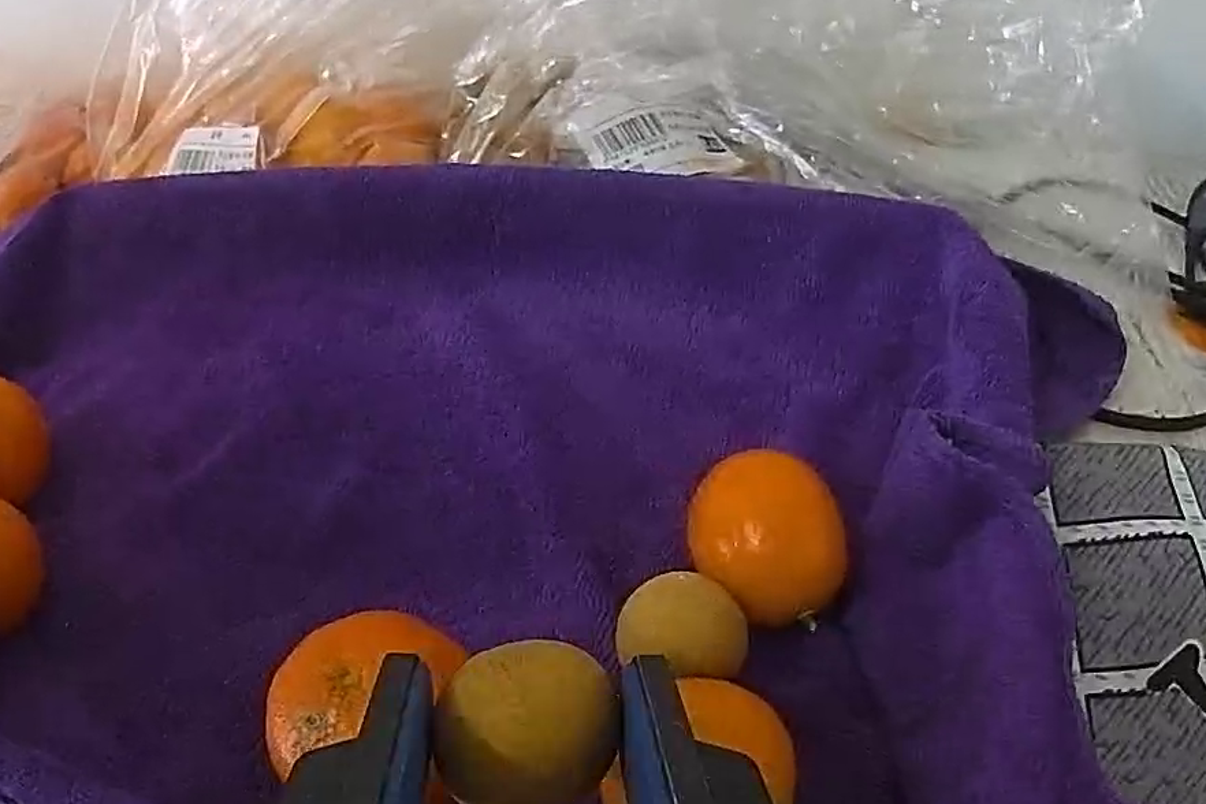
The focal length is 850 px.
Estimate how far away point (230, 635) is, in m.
0.181
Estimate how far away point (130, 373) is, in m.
0.254
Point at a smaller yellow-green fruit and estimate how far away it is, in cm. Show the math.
Position in the image: (681, 624)
Edge pixels: (617, 621), (749, 627)
Size in pixels = sqrt((749 - 617)**2 + (627 - 621)**2) = 132 px
Physical size ~ 2.4 cm
Depth = focal length * physical size / size in pixels = 850 * 2.4 / 132 = 15.5 cm
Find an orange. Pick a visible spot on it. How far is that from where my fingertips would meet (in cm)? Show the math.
Where the fingertips would meet: pixel (531, 700), depth ~ 12.9 cm
Orange: pixel (766, 538), depth ~ 15.1 cm
Forward = object depth - fingertip depth = 15.1 - 12.9 = 2.2 cm
Right of the fingertips ~ 4.4 cm
Down from the fingertips ~ -2.3 cm
Distance = sqrt(forward**2 + right**2 + down**2) = sqrt(2.2**2 + 4.4**2 + (-2.3)**2) = 5.4 cm
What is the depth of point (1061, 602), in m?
0.127
